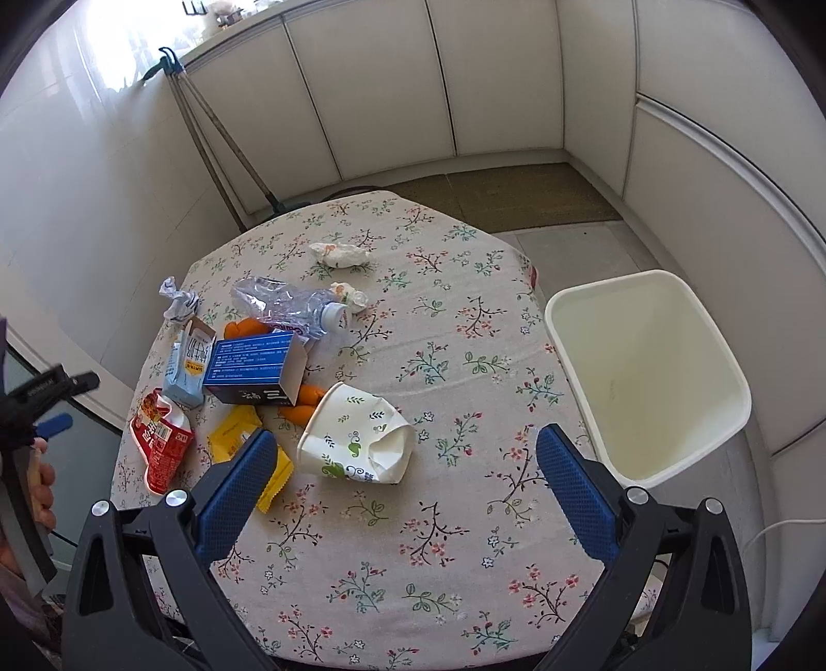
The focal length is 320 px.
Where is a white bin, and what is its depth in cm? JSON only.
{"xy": [644, 372], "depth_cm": 39.7}
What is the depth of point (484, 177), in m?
0.968
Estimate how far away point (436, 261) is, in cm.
38.8
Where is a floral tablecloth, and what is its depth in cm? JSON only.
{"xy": [443, 522], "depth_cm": 22.0}
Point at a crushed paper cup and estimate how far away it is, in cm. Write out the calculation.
Position in the image: (356, 438)
Opposite edges: (308, 421), (409, 460)
Size in pixels = √((409 - 308)² + (460 - 421)²) = 108 px
Physical size ≈ 8.7 cm
Depth = focal length × physical size / size in pixels = 320 × 8.7 / 108 = 25.8 cm
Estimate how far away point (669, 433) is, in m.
0.342
